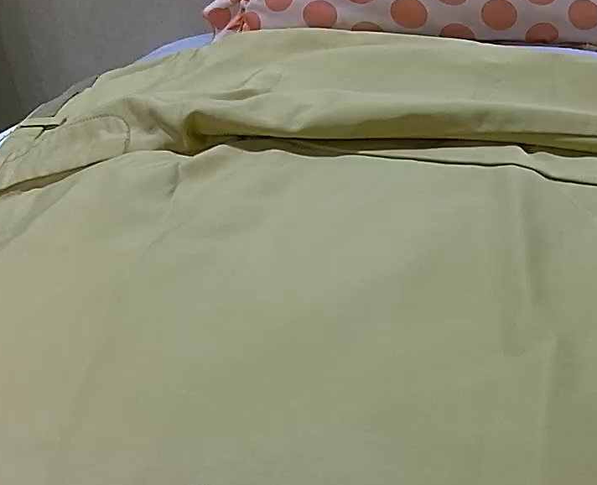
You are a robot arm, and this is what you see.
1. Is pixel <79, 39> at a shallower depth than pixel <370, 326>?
no
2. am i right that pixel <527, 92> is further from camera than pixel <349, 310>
yes
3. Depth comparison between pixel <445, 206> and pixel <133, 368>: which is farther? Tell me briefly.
Pixel <445, 206> is deeper.
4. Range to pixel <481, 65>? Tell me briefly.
Estimated at 299 mm.
